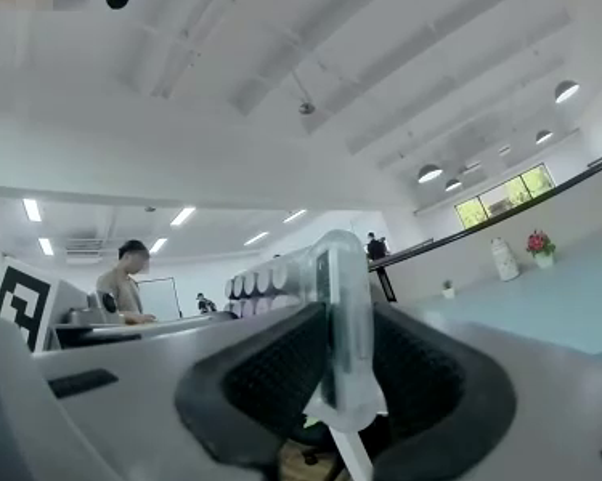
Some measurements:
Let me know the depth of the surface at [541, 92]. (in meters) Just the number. 3.111
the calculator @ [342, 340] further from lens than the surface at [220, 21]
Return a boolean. False
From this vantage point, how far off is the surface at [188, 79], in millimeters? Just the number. 2359
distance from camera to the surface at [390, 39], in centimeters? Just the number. 245.2
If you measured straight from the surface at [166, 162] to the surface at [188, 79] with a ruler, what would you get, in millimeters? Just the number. 1038
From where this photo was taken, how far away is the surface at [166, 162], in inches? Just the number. 92.0
